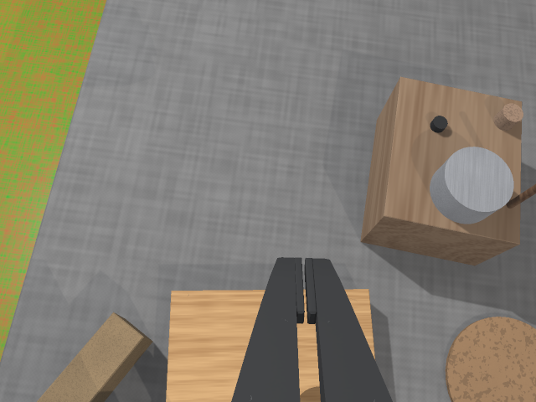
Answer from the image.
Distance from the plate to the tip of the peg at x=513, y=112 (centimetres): 1.4
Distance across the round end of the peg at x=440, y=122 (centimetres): 1.1
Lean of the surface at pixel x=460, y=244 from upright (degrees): 0
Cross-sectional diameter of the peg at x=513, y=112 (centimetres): 1.6
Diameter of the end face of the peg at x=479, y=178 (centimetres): 4.8
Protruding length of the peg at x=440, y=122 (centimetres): 0.7
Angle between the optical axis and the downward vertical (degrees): 20
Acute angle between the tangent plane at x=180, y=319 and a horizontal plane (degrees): 0
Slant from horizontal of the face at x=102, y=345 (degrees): 0
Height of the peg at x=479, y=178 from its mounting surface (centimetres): 2.7
